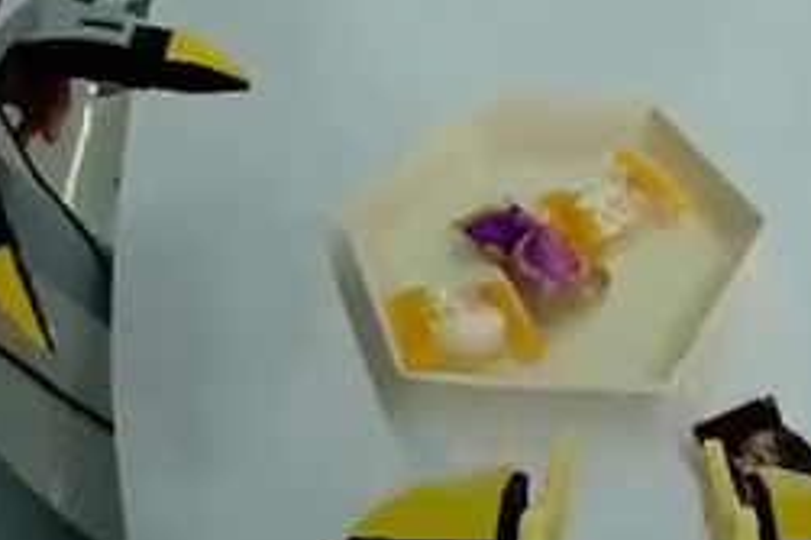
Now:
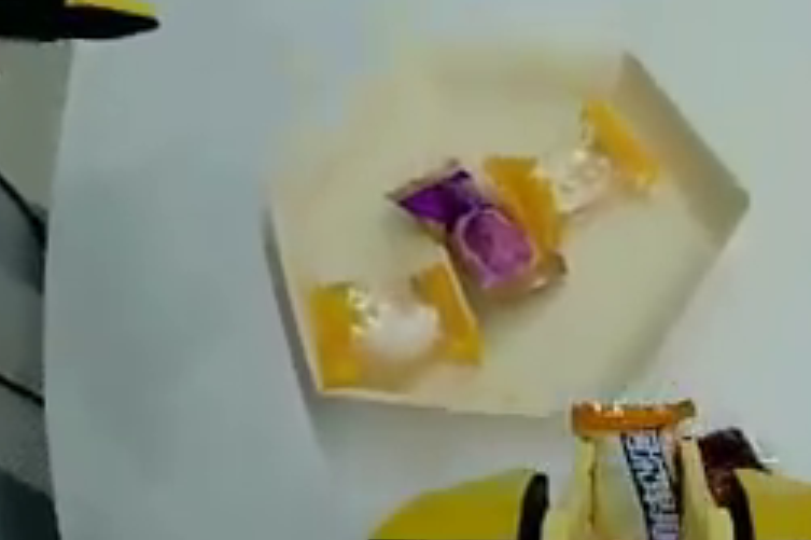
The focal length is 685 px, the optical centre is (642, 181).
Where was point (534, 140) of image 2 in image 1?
[576, 178]
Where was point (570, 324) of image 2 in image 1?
[615, 324]
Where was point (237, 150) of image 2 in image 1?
[302, 191]
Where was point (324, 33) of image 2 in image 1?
[376, 96]
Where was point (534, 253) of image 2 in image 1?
[584, 266]
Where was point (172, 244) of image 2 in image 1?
[243, 268]
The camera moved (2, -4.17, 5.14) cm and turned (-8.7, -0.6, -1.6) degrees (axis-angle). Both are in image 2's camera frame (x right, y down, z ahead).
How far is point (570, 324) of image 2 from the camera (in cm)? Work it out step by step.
Match in image 1: (615, 324)
Lens distortion: small
Corrected for the turn = (615, 324) rotated by (8.7, 0.6, 1.6) degrees = (620, 217)
Disparity in y = 217 - 324 = -107 px
Pixels from centre = 217 - 181 = 36 px
Depth = (focal length * move down - pixels from centre * move ahead) / disparity = (685 * (-4.17) - 36 * 5.14) / (-107) = (-2856.45 - 185.04) / (-107) = -3041.49 / (-107) = 28.4 cm
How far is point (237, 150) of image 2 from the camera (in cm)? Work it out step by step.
Match in image 1: (302, 191)
Lens distortion: too large to triangulate
Depth ~ 33.7 cm
